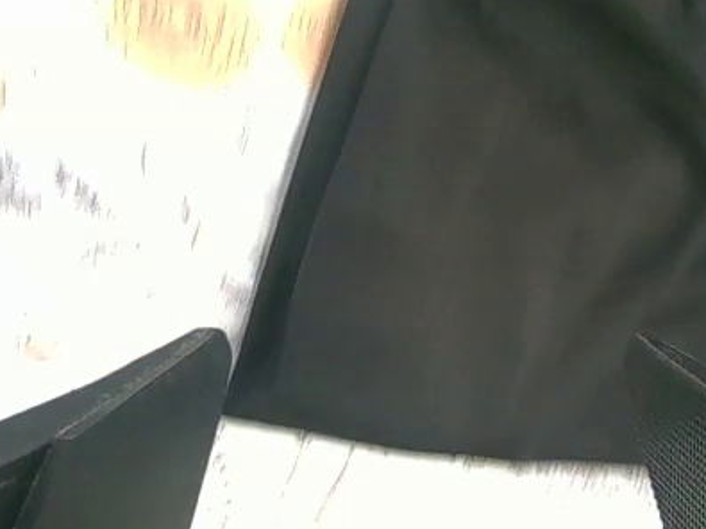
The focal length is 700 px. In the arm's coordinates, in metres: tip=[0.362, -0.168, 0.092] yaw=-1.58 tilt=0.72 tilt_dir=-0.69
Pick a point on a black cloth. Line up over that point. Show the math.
Black cloth: at (613, 111)
Spot straight below the gripper: (306, 252)
Error right in the image: about 0.112 m
Error up in the image: about 0.035 m
Image right, in the arm's axes = (cos(yaw), sin(yaw)) = (cos(-1.58), sin(-1.58)) = (-0.009, -1.000)
Image up, in the arm's axes = (-sin(yaw), cos(yaw)) = (1.000, -0.009)
Move = error right * image right + error up * image up = 0.112 * (-0.009, -1.000) + 0.035 * (1.000, -0.009) = (0.034, -0.112) m
New position = tip + move = (0.362, -0.168) + (0.034, -0.112) = (0.396, -0.280) m
Length of the move = sqrt(0.034^2 + (-0.112)^2) = 0.117 m
Lined up to begin with (within 0.02 m)? 0.117 >= 0.02, so no
